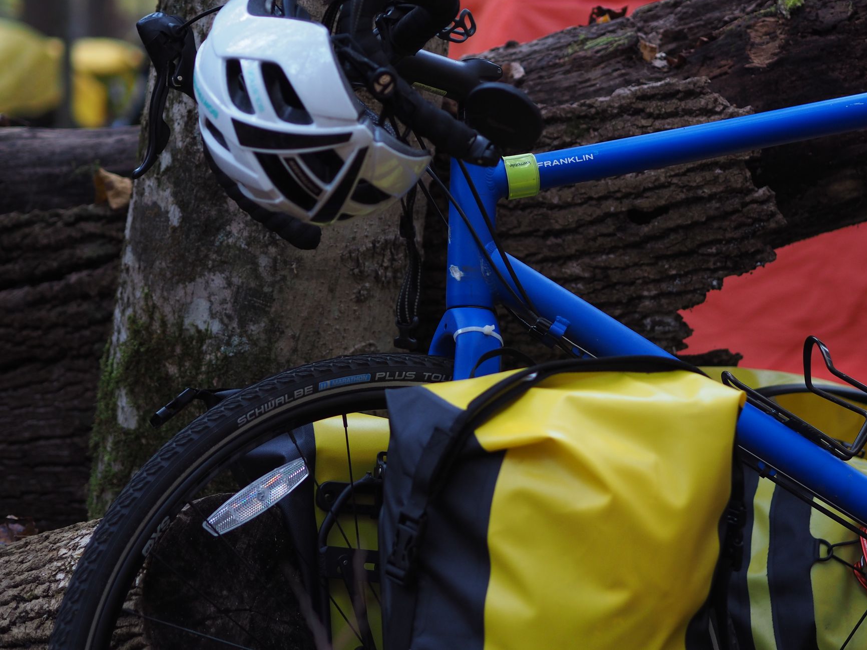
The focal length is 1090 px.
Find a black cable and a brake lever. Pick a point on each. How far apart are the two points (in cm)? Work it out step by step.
Black cable: at (514, 296), depth ≈ 116.6 cm
Brake lever: at (168, 73), depth ≈ 111.2 cm
Gap across the image ≈ 42.3 cm
Depth gap = 116.6 − 111.2 = 5.4 cm
Straight-line distance = √(gap across the image² + depth gap²) = √(42.3² + 5.4²) = 42.6 cm
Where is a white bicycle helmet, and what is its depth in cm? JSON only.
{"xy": [292, 116], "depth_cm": 93.8}
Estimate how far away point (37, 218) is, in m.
1.764
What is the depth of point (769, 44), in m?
1.543
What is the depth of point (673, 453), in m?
0.994
